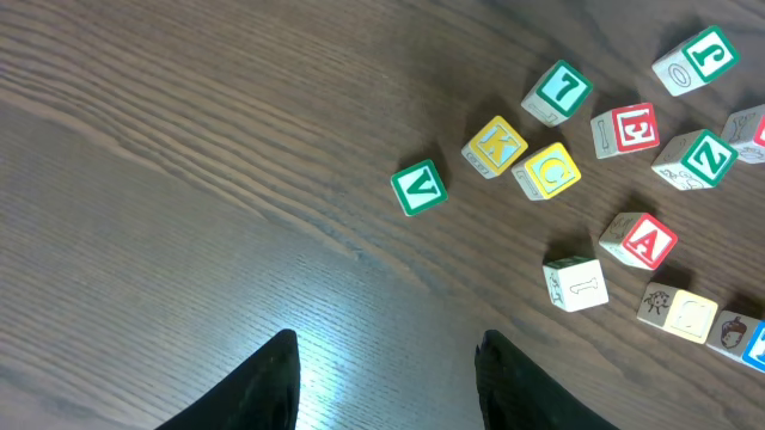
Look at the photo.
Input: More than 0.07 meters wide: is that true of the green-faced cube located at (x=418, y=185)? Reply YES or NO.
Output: NO
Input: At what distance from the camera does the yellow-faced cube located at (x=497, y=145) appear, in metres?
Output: 0.261
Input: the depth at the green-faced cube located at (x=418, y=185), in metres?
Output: 0.262
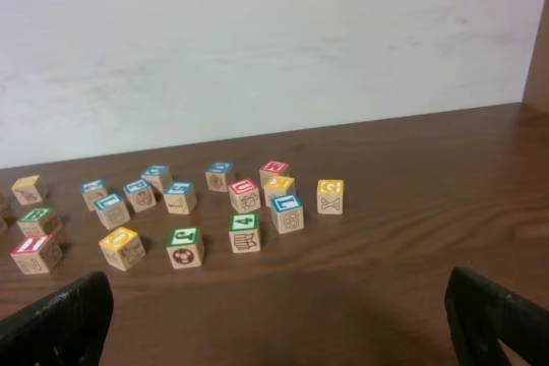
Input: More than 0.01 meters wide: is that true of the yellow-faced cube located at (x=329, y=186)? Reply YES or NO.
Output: YES
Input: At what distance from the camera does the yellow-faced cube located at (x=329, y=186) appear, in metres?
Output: 0.395
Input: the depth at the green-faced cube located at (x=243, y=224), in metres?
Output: 0.350
